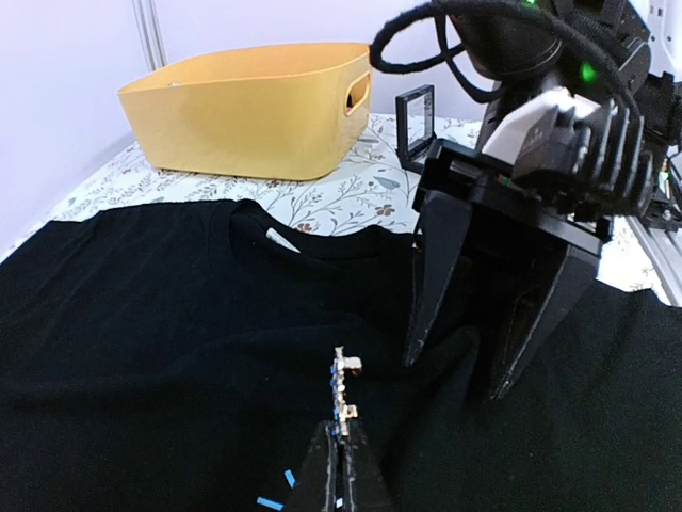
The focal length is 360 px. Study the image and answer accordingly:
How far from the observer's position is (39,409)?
6.79 inches

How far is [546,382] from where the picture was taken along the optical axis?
17.8cm

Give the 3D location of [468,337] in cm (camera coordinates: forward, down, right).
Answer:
(20.2, 5.1, 7.7)

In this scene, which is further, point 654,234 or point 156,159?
point 156,159

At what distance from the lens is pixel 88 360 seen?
208 mm

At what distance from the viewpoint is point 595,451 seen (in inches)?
5.51

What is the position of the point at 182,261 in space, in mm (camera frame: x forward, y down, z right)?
(280, 9, -127)

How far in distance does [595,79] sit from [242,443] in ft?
0.923

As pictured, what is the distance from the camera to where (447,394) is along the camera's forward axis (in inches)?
7.16

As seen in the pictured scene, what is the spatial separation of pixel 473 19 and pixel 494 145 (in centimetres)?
6.4

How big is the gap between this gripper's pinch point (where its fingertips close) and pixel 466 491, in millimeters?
98

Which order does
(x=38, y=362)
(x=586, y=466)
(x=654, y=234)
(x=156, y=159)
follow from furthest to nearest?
1. (x=156, y=159)
2. (x=654, y=234)
3. (x=38, y=362)
4. (x=586, y=466)

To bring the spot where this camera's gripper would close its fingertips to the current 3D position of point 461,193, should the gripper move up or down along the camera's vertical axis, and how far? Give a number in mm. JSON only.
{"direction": "up", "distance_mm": 80}

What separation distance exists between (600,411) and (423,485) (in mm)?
112

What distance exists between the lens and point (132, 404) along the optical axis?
0.598ft

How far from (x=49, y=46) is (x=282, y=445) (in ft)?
1.946

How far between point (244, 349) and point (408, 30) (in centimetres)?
50.0

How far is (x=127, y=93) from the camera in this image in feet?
1.123

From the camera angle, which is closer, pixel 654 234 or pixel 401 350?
pixel 401 350

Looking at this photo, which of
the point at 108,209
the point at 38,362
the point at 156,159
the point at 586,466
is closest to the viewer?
the point at 586,466

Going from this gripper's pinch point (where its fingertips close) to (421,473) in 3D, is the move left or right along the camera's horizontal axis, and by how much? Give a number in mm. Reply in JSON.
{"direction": "right", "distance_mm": 40}

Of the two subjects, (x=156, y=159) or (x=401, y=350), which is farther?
(x=156, y=159)

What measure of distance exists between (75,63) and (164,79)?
0.170 meters

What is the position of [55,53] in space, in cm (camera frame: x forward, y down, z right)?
(37.1, -29.4, -42.0)

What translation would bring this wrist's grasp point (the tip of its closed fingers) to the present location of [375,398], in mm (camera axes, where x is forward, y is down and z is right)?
(92, 28, 20)

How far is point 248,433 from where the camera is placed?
17.2 centimetres

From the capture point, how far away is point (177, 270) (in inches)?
10.74
